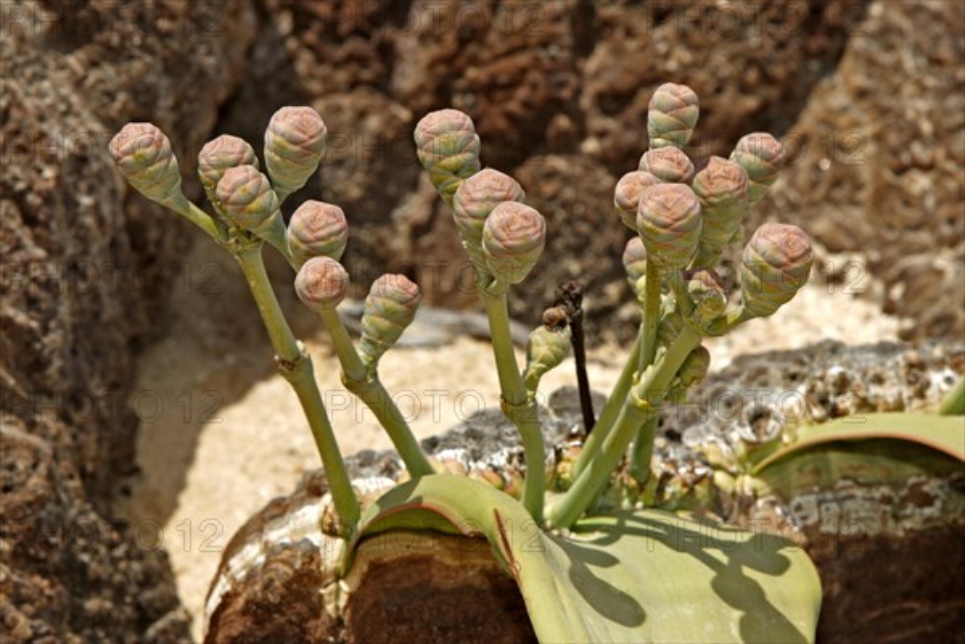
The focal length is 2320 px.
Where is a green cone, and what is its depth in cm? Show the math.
Position in the image: (721, 202)
Edges: (716, 255), (724, 160)
Apparent size = √((724 - 716)² + (255 - 160)²) = 95 px
True size ≈ 3.2 cm
Distance from the camera = focal length × true size / apparent size = 2320 × 3.2 / 95 = 78.1 cm
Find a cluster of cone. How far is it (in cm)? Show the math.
Position in the image: (264, 216)
Edges: (139, 123), (412, 316)
Apparent size = √((412 - 139)² + (316 - 123)²) = 334 px
True size ≈ 11.6 cm
Distance from the camera = focal length × true size / apparent size = 2320 × 11.6 / 334 = 80.6 cm
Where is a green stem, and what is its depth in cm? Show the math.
Position in the image: (299, 383)
Edges: (245, 248), (354, 522)
Apparent size = √((354 - 245)² + (522 - 248)²) = 295 px
True size ≈ 10.9 cm
Distance from the camera = focal length × true size / apparent size = 2320 × 10.9 / 295 = 85.7 cm
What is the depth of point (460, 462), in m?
0.95
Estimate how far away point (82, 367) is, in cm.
108.4
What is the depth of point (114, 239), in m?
1.15
